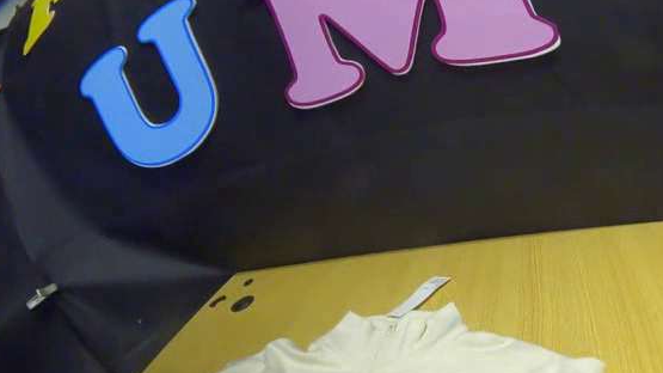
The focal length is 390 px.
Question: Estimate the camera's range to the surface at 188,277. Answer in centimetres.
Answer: 81.0 cm

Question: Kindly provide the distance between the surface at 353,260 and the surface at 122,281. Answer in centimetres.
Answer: 53.2 cm

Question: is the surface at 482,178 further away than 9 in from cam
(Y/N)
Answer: Y

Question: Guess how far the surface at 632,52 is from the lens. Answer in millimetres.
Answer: 346 mm

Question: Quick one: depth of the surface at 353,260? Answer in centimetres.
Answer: 71.0 cm

